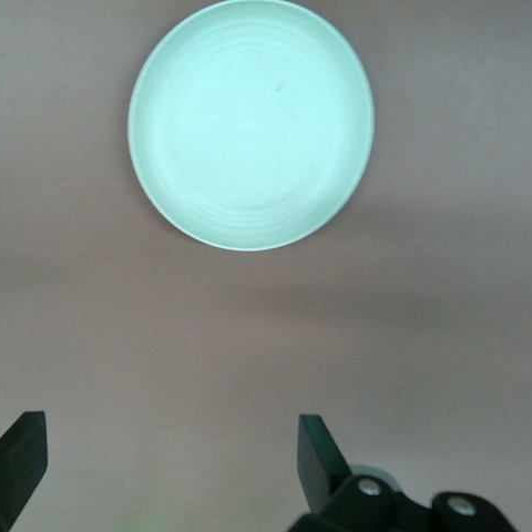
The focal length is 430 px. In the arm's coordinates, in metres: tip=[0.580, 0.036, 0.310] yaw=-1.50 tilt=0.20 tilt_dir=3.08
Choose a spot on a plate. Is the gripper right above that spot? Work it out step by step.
Plate: pixel (252, 110)
Spot straight below the gripper: (198, 239)
Error right in the image ≈ 0.053 m
Error up in the image ≈ 0.124 m
Image right, in the arm's axes = (cos(yaw), sin(yaw)) = (cos(-1.50), sin(-1.50)) = (0.071, -0.997)
Image up, in the arm's axes = (-sin(yaw), cos(yaw)) = (0.997, 0.071)
Move = error right * image right + error up * image up = 0.053 * (0.071, -0.997) + 0.124 * (0.997, 0.071) = (0.127, -0.044) m
Goal = tip + move = (0.580, 0.036) + (0.127, -0.044) = (0.707, -0.008) m
Distance to move = sqrt(0.127^2 + (-0.044)^2) = 0.134 m
Lined up (within 0.02 m)? 0.134 >= 0.02, so no
